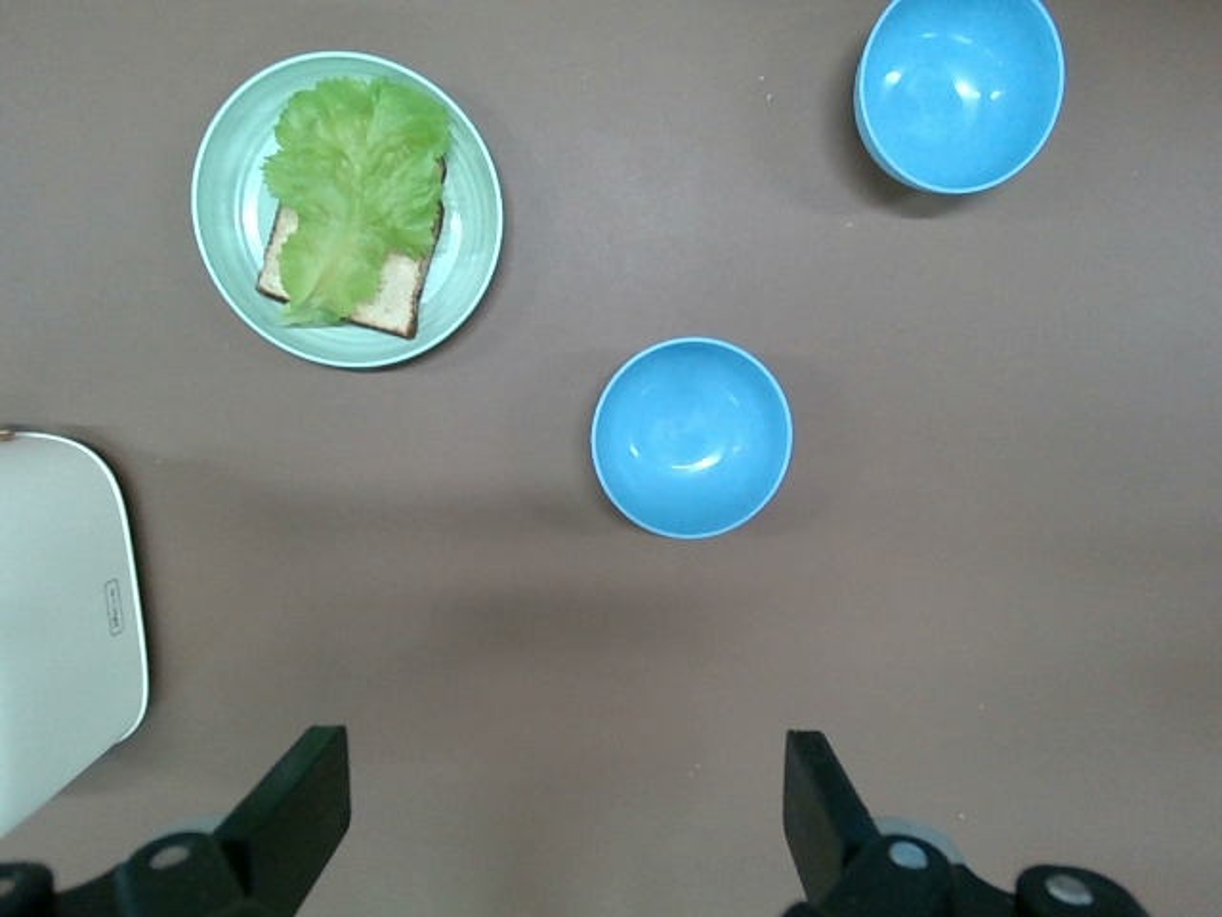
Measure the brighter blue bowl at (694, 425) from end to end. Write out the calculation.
Actual size ≈ 13.4 cm
Edges: (592, 438), (791, 438)
Size in pixels = 791 - 592 = 199 px
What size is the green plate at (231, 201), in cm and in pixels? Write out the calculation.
Actual size ≈ 20.2 cm
Edges: (232, 95), (461, 323)
Size in pixels = √((461 - 232)² + (323 - 95)²) = 323 px
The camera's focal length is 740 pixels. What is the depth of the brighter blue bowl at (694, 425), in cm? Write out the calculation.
Distance = focal length × actual size / size in pixels = 740 × 13.4 / 199 = 49.8 cm
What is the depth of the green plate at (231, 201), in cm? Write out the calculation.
Distance = focal length × actual size / size in pixels = 740 × 20.2 / 323 = 46.3 cm
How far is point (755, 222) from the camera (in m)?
0.524
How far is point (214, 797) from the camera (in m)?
0.569
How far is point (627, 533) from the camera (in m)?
0.555
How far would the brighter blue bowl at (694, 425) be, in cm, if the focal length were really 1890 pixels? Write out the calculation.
Distance = focal length × actual size / size in pixels = 1890 × 13.4 / 199 = 127.3 cm
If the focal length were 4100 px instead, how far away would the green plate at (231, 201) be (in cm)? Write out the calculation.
Distance = focal length × actual size / size in pixels = 4100 × 20.2 / 323 = 256.4 cm
